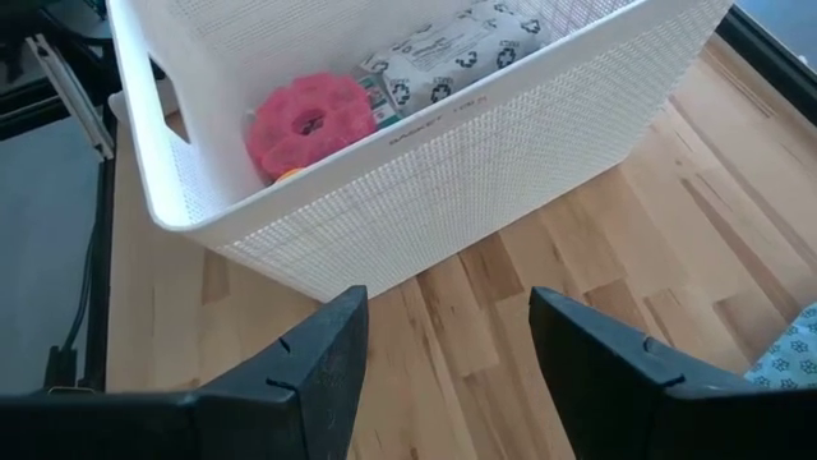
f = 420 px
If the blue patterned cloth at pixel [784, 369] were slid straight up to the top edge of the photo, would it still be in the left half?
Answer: no
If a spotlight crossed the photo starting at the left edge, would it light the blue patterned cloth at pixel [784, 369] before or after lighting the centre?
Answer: after
